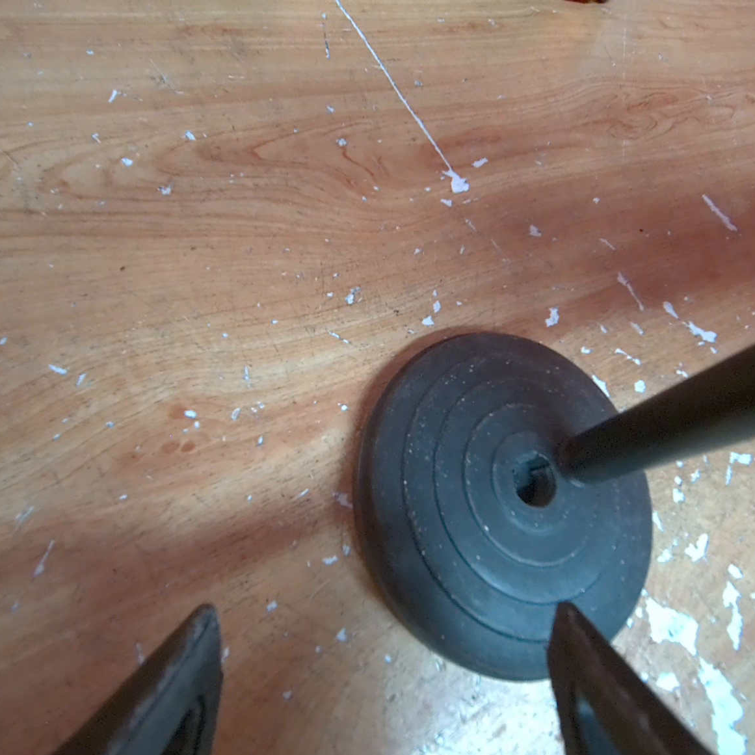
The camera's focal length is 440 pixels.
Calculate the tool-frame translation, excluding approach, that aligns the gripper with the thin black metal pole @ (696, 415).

62 millimetres to the right; 42 millimetres up

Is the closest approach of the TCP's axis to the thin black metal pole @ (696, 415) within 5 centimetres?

Nope

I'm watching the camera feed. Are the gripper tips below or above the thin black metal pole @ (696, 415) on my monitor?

Below

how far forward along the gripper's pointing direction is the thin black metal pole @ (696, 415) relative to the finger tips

13 millimetres

